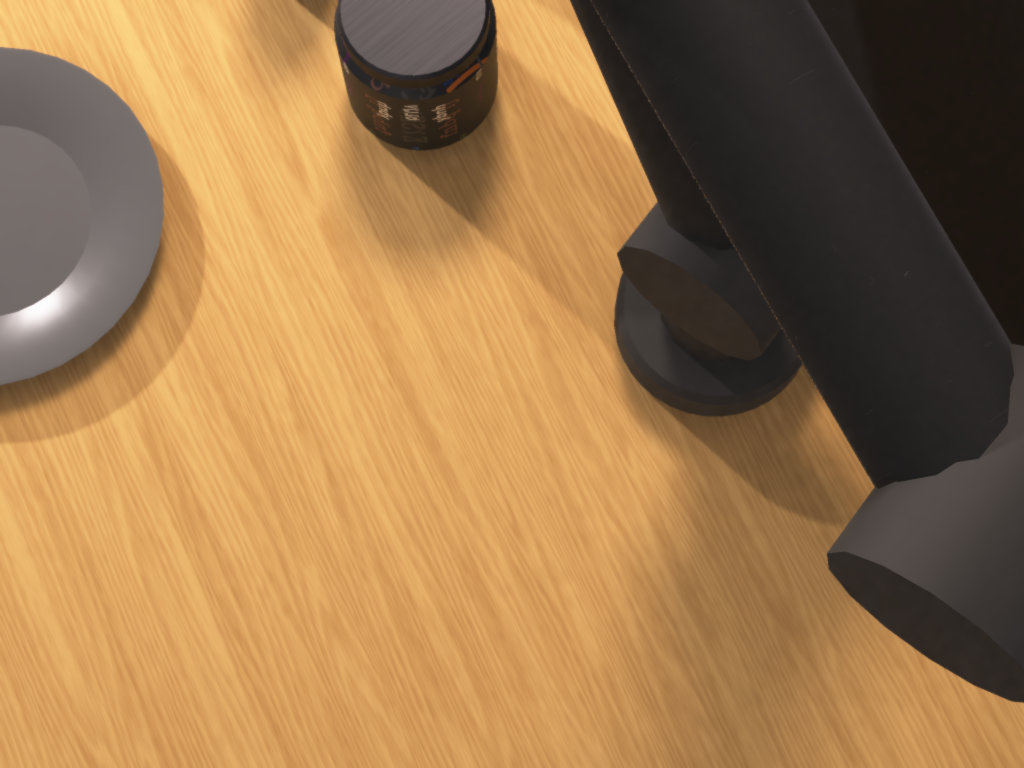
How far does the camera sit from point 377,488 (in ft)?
3.42

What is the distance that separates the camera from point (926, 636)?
25.75 inches

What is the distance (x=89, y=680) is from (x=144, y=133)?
1.023 ft

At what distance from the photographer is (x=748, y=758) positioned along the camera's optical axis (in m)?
1.00

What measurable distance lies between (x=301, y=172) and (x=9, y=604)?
0.966ft

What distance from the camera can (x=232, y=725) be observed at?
1.01m

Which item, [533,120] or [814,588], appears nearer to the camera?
[814,588]

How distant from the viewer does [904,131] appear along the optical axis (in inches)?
65.44

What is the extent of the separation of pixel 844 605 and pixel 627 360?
17.9 centimetres

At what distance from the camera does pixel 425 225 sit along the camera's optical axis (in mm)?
1080

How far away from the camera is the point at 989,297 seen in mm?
1644

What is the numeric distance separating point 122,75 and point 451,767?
446 mm

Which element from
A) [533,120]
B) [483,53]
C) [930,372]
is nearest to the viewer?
[930,372]

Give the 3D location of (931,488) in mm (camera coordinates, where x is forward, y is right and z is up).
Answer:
(621, 139, -35)

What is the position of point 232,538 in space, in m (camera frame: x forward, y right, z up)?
(1.035, -0.154, -0.085)

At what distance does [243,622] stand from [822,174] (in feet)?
1.67

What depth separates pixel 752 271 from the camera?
653 millimetres

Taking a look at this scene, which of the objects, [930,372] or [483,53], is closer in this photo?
[930,372]

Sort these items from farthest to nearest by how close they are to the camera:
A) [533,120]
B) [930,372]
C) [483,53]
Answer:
1. [533,120]
2. [483,53]
3. [930,372]

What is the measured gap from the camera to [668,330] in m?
1.02

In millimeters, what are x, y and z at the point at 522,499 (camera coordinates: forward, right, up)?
(1039, 6, -64)

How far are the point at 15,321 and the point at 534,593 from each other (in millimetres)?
331
